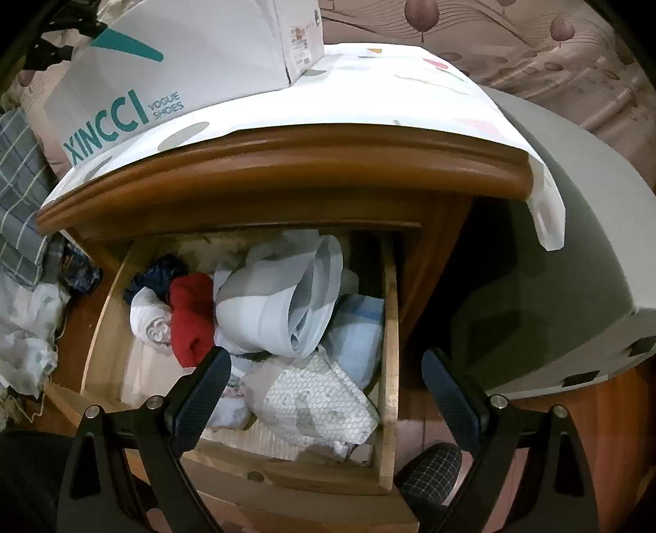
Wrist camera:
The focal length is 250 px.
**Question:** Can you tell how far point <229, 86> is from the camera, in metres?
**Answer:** The depth is 0.124 metres.

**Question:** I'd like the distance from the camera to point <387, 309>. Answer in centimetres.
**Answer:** Roughly 20.7 centimetres.

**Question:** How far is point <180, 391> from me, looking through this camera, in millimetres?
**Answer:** Close to 71 millimetres.

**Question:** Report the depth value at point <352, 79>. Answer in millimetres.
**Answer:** The depth is 128 millimetres.

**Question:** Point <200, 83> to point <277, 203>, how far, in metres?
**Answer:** Approximately 0.109 metres.

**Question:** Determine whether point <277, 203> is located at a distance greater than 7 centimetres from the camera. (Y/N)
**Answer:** Y

